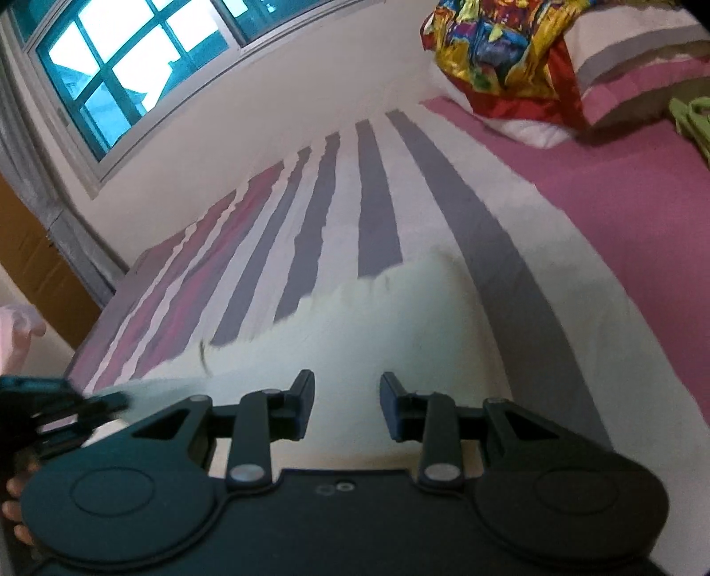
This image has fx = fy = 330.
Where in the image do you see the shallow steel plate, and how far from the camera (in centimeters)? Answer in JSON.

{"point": null, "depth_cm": null}

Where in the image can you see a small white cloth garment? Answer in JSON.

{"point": [377, 319]}

